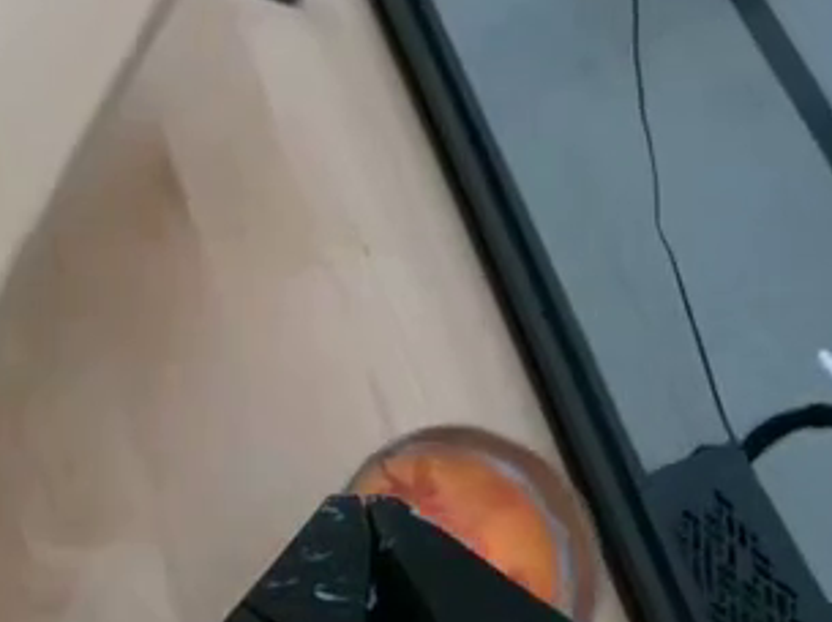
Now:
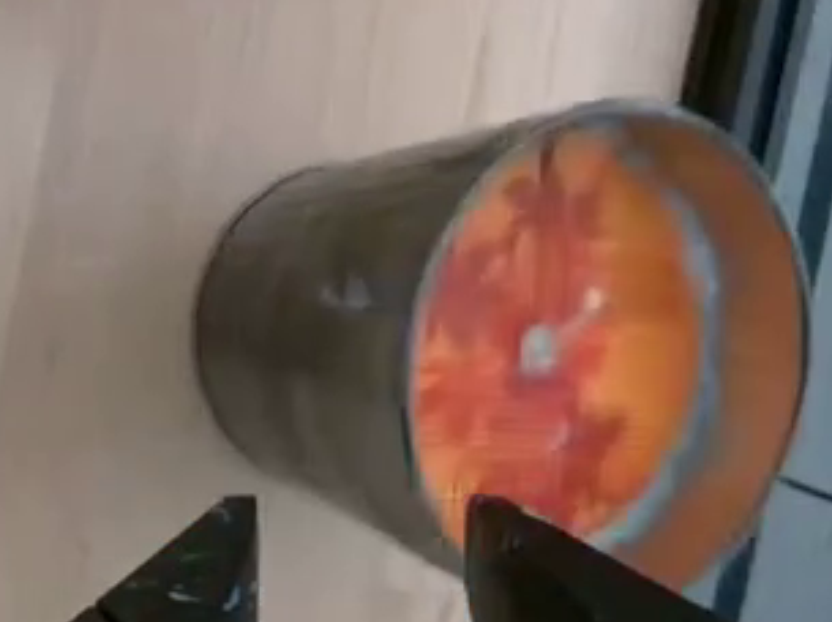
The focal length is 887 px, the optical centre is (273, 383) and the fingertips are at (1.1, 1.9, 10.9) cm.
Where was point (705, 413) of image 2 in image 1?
[568, 547]
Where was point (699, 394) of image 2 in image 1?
[557, 536]
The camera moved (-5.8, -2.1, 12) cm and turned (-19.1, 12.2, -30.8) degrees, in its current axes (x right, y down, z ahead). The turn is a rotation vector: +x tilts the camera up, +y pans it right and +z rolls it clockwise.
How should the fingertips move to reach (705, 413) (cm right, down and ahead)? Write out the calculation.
Match in image 1: (568, 547)
Lens distortion: small
Without the rotation = (568, 547) rotated by (19.1, -12.2, 30.8) degrees = (331, 333)
Parallax in x = 331 - 705 = -374 px
Pixels from centre = 331 - 273 = 58 px
Depth = (focal length * move right - pixels from centre * move ahead) / parallax = (887 * (-5.8) - 58 * 12) / (-374) = (-5144.6 - 696) / (-374) = -5840.6 / (-374) = 15.6 cm
Right of the camera = (x - centre x) * depth / focal length = (705 - 273) * 15.6 / 887 = 7.6 cm
Down from the camera = (y - centre y) * depth / focal length = (413 - 383) * 15.6 / 887 = 0.5 cm
Offset = (right, down, depth) - fingertips = (7.6, 0.5, 15.6) - (1.1, 1.9, 10.9) = (6.5, -1.4, 4.7) cm
Between the fingers? no
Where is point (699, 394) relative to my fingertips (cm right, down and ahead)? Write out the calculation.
Match in image 1: (557, 536)
Lens distortion: small
Without the rotation = (557, 536) rotated by (19.1, -12.2, 30.8) degrees = (328, 319)
Parallax in x = 328 - 699 = -371 px
Pixels from centre = 328 - 273 = 55 px
Depth = (focal length * move right - pixels from centre * move ahead) / parallax = (887 * (-5.8) - 55 * 12) / (-371) = (-5144.6 - 660) / (-371) = -5804.6 / (-371) = 15.6 cm
Right of the camera = (x - centre x) * depth / focal length = (699 - 273) * 15.6 / 887 = 7.5 cm
Down from the camera = (y - centre y) * depth / focal length = (394 - 383) * 15.6 / 887 = 0.2 cm
Offset = (right, down, depth) - fingertips = (7.5, 0.2, 15.6) - (1.1, 1.9, 10.9) = (6.4, -1.7, 4.7) cm
Between the fingers? no
